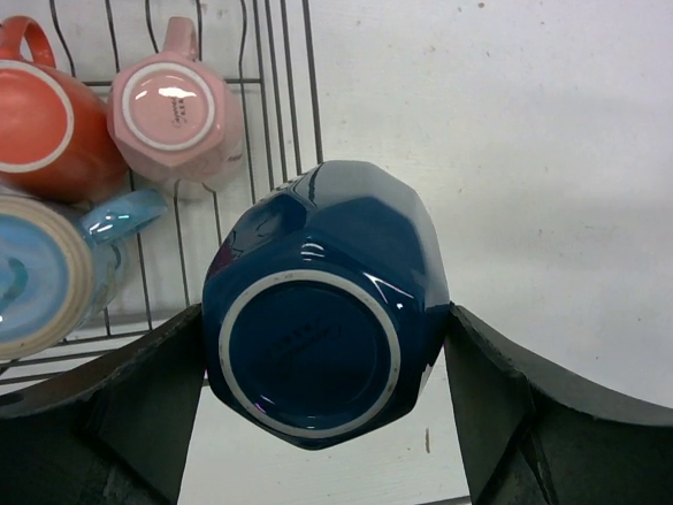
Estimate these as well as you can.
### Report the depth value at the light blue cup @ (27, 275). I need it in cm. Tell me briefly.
22.7 centimeters, roughly.

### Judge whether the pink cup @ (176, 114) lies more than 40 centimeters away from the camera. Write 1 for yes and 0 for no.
0

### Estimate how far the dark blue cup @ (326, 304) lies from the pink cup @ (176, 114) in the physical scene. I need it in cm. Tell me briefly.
18.2 centimeters or so.

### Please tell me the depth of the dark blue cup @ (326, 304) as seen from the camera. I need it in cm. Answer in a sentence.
Its depth is about 11.0 centimeters.

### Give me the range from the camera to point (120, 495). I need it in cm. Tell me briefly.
Somewhere near 8.5 centimeters.

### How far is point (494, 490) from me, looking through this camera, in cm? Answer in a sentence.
The depth is 8.9 centimeters.

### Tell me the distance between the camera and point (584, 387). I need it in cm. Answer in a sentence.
Point (584, 387) sits about 7.7 centimeters away.

